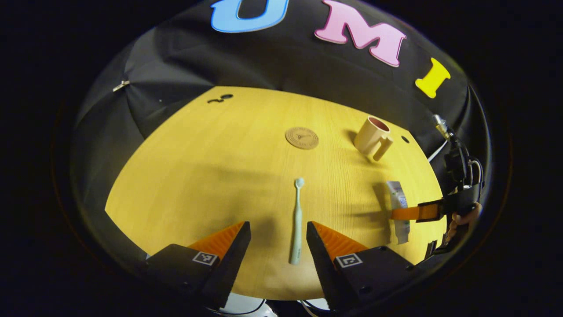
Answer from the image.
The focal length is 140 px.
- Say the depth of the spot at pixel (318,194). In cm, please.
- Its depth is about 24.7 centimeters.
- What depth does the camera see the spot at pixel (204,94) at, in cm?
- The spot at pixel (204,94) sits about 49.9 centimeters away.
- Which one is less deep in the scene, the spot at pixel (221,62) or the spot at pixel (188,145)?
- It looks like the spot at pixel (188,145) is nearer.
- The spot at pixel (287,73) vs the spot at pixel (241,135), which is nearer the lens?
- the spot at pixel (241,135)
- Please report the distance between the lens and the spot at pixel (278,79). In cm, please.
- Somewhere near 50.3 centimeters.
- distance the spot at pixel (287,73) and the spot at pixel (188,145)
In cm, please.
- Close to 47.5 centimeters.
